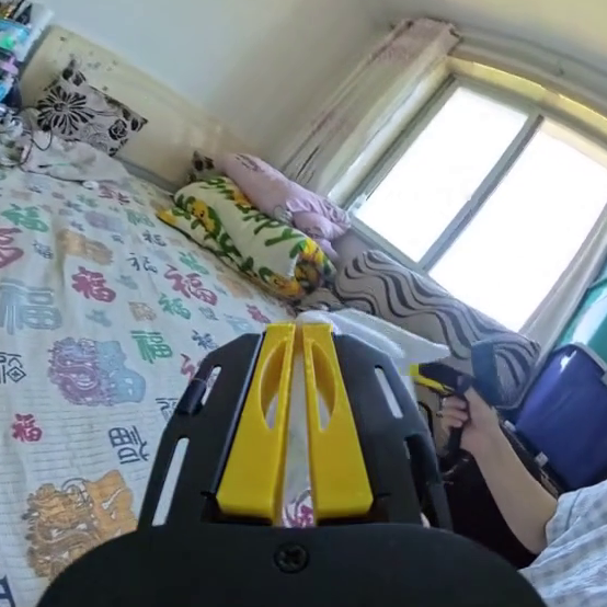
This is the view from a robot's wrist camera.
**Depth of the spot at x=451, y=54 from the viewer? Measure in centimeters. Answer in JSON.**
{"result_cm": 179.6}

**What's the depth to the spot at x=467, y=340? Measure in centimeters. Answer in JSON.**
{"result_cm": 141.6}

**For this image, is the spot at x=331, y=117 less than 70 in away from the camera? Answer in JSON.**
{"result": false}

